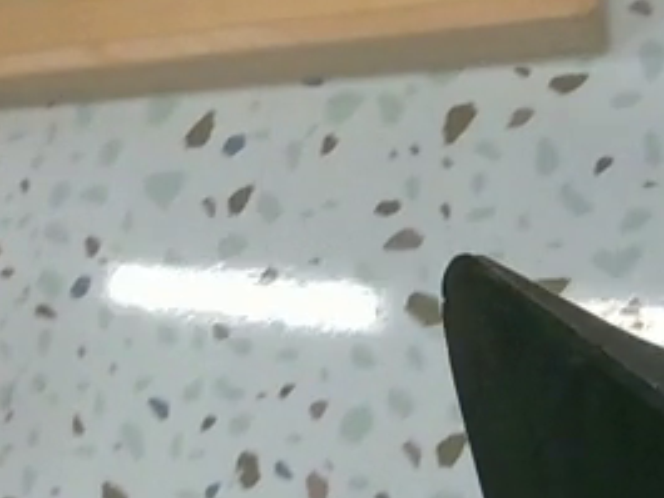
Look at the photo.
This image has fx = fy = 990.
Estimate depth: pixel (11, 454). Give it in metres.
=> about 0.602 m
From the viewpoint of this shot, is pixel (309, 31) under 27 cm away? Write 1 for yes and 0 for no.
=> 0
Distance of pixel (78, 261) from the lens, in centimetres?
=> about 61.3 cm
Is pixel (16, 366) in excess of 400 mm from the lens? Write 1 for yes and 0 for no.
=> 1
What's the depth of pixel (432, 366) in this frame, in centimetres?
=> about 52.8 cm
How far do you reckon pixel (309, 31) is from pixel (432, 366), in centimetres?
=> about 18.8 cm
